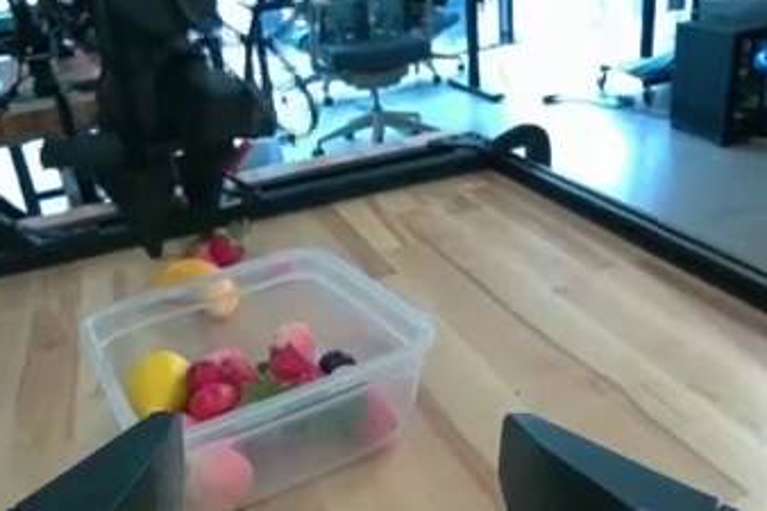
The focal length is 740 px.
### Quick check: fingertips to the yellow lemon at pixel <155, 378>, along the approach axis, how far? Measure in cm. Roughly is fine.
30 cm.

### Robot, how far are your fingertips from the red strawberry at pixel <291, 366>? Measure in cm. Roughly is fine.
30 cm.

### Lateral shift needed to align the end effector with the yellow lemon at pixel <155, 378>? Measure in cm. Roughly is fine.
9 cm left.

